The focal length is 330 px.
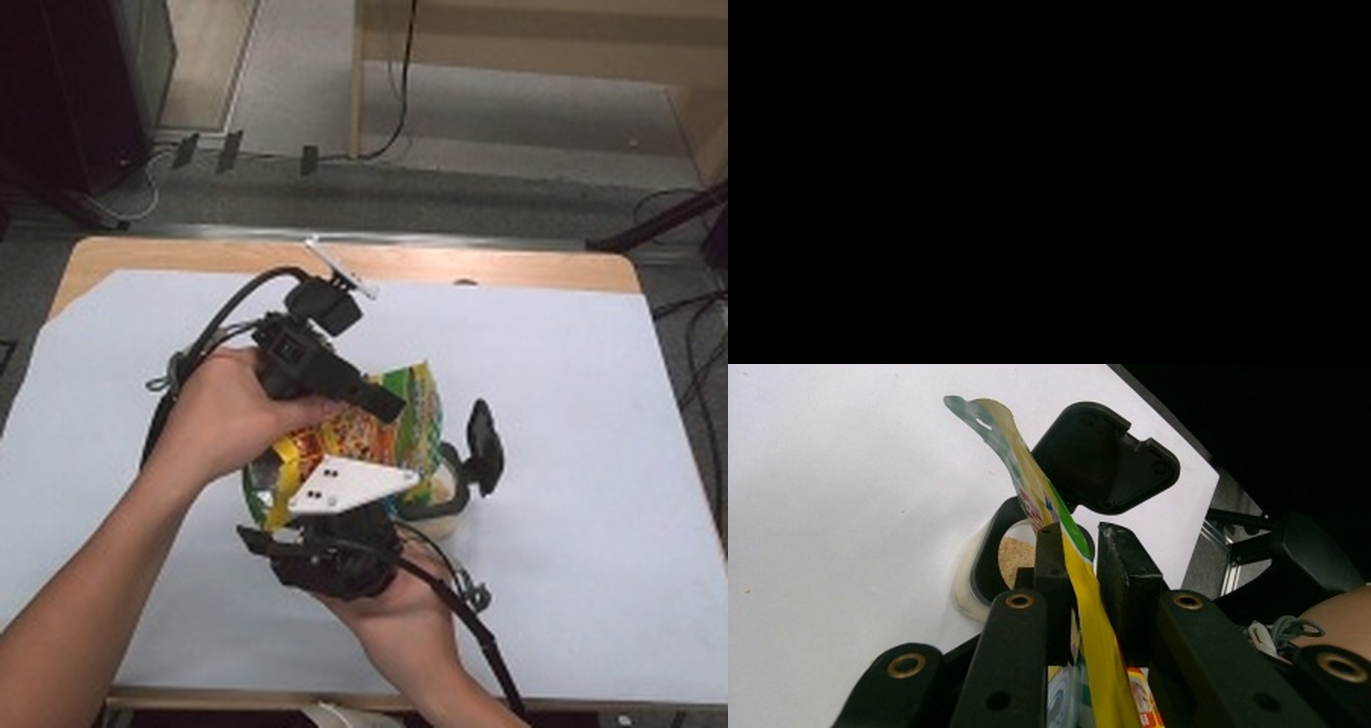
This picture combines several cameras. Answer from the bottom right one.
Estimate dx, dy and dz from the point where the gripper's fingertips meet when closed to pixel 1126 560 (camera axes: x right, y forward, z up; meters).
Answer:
(0.010, -0.027, -0.002)

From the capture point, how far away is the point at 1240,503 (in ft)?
4.988

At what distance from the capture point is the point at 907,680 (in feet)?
0.182

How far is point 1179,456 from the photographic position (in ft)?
1.417

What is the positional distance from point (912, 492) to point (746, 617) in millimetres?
133

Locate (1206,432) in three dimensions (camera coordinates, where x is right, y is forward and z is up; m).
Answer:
(0.608, 1.269, 0.439)

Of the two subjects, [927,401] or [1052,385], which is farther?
[1052,385]

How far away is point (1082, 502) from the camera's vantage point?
0.735ft

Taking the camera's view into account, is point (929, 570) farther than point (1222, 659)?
Yes

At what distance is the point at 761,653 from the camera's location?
7.89 inches

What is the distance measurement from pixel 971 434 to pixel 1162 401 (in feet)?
3.895

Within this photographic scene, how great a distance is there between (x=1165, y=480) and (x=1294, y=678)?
0.452ft

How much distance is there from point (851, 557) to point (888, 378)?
161mm

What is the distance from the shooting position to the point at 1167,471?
0.176 metres

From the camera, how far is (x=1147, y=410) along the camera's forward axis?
42.7 centimetres

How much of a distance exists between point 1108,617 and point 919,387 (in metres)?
0.293

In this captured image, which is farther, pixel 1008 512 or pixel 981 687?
pixel 1008 512

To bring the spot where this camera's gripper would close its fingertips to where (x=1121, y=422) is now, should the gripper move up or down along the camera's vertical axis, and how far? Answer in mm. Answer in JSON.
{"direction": "up", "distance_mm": 62}

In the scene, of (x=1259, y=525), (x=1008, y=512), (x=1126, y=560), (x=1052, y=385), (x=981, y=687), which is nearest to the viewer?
(x=981, y=687)

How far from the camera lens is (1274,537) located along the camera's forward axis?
1.251 feet

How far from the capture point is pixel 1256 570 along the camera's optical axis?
1.474 metres

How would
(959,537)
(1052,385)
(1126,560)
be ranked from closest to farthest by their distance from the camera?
1. (1126,560)
2. (959,537)
3. (1052,385)

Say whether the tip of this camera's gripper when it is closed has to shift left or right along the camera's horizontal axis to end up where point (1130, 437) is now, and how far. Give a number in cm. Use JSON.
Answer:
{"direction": "right", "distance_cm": 3.2}

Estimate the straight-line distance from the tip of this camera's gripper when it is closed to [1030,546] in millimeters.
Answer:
112

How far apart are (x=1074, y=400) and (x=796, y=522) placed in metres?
0.295

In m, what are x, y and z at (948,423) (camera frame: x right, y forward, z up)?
(-0.092, 0.298, 0.111)

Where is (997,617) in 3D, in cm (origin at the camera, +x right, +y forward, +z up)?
(-1.1, 6.9, -1.5)
